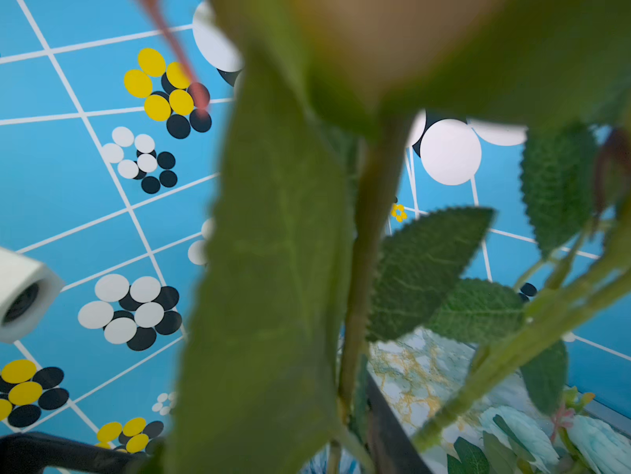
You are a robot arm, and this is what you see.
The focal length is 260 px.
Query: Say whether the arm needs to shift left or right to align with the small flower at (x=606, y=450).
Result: Right.
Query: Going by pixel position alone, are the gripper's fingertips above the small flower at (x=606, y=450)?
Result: Yes.
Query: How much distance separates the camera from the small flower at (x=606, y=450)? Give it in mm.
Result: 258 millimetres.
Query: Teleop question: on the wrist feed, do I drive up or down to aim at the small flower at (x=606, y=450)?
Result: Down.
